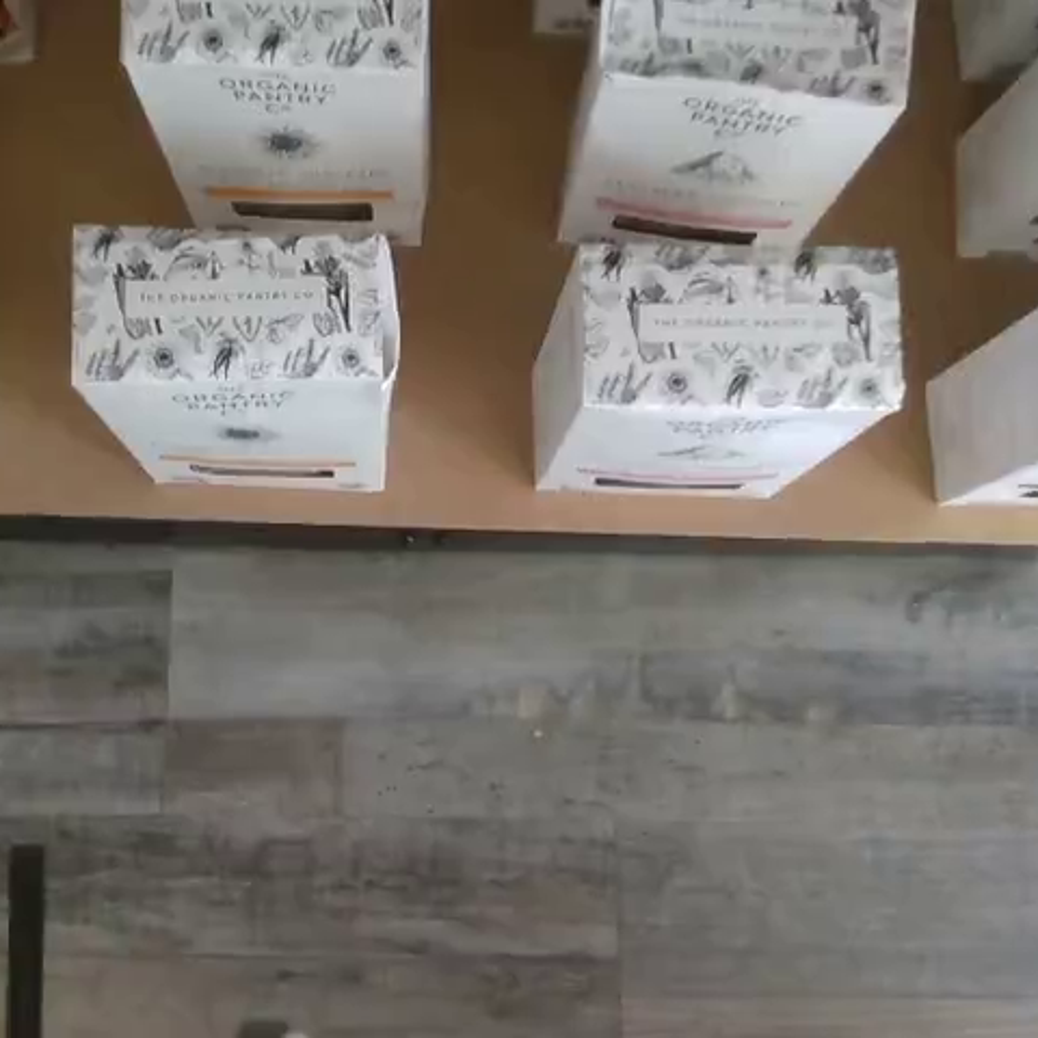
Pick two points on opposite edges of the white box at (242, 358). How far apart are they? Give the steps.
True size ≈ 12.2 cm
Edges: (74, 353), (396, 364)
Size in the image = √((396 - 74)² + (364 - 353)²) = 322 px
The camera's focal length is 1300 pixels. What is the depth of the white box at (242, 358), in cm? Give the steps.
Depth = focal length · true size / size in the image = 1300 · 12.2 / 322 = 49.3 cm
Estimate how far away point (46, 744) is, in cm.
71.8
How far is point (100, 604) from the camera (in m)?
0.73
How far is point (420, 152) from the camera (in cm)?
58.8
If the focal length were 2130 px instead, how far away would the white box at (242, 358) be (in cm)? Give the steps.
Depth = focal length · true size / size in the image = 2130 · 12.2 / 322 = 80.7 cm
